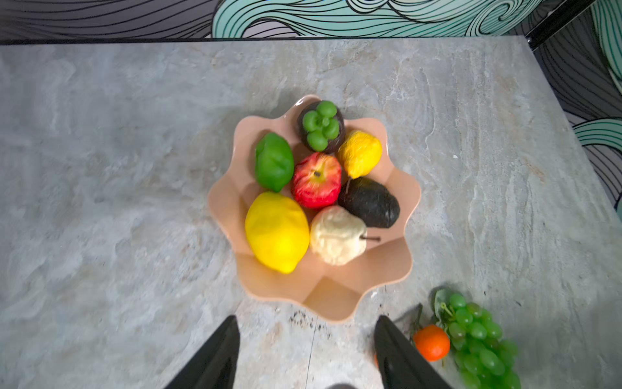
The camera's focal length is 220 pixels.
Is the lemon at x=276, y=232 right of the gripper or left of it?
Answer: left
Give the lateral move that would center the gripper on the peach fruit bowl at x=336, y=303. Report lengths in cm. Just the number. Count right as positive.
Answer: 3
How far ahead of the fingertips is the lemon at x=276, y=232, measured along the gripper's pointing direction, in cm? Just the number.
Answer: 12
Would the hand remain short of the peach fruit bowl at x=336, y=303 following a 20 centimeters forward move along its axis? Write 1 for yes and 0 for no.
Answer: 0
